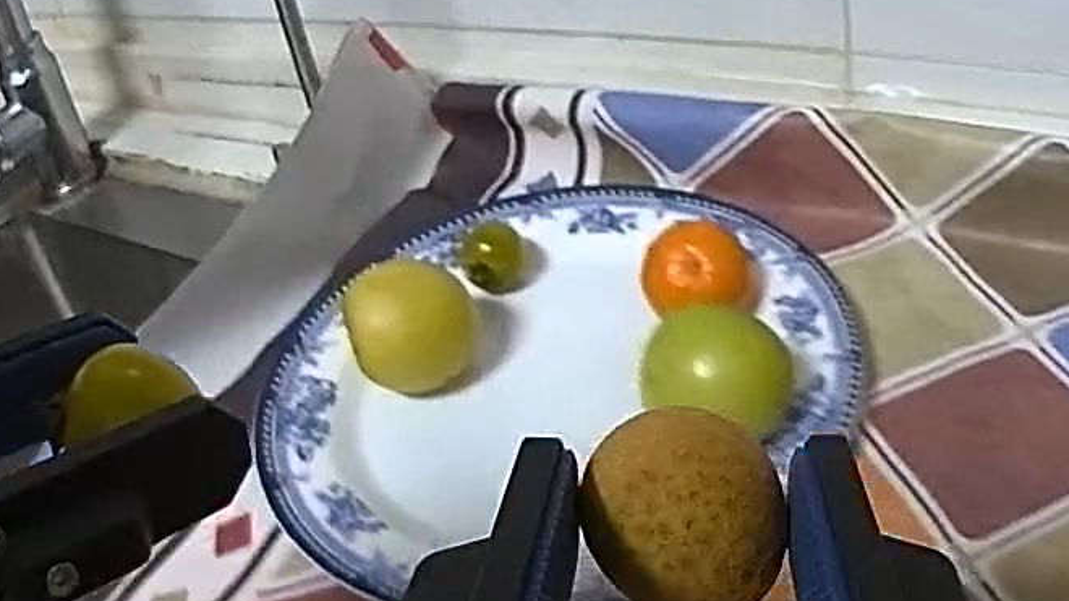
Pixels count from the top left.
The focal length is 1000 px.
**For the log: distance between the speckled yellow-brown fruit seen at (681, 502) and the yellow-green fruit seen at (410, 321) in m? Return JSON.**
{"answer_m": 0.240}

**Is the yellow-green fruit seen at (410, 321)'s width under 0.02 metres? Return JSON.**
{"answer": false}

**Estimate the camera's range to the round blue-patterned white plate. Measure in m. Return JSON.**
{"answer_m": 0.319}

